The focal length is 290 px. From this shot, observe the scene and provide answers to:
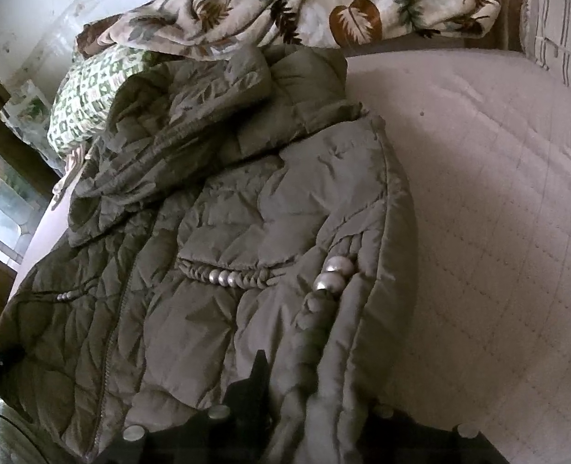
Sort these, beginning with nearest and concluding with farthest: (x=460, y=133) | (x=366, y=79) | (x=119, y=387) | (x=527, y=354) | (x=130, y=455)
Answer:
(x=130, y=455)
(x=527, y=354)
(x=119, y=387)
(x=460, y=133)
(x=366, y=79)

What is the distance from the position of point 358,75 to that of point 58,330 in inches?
22.73

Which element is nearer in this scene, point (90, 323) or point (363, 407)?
point (363, 407)

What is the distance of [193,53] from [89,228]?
45.6cm

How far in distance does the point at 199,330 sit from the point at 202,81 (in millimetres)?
313

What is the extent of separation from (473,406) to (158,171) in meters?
0.349

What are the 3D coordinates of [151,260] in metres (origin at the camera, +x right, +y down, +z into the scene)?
(-0.128, 0.023, 0.251)

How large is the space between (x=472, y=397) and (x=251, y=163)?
287 millimetres

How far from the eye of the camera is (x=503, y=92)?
0.301 metres

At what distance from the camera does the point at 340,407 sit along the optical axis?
0.071 meters

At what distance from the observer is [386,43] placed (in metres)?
0.476

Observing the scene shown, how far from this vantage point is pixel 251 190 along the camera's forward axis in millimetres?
265

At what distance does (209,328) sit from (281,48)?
0.405 meters

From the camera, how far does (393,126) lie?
31.0cm

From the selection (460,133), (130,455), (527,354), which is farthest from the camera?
(460,133)

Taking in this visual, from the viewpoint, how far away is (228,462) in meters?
0.056

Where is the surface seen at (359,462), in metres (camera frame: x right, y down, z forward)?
(0.020, 0.060, 0.055)

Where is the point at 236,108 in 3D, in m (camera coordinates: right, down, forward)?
(-0.054, -0.136, 0.287)

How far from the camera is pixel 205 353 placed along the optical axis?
17.4 centimetres

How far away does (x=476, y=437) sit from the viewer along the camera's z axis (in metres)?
0.050

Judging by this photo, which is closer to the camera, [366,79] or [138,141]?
[138,141]

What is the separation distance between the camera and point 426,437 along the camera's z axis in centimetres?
5.6

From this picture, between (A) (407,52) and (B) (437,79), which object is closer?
(B) (437,79)
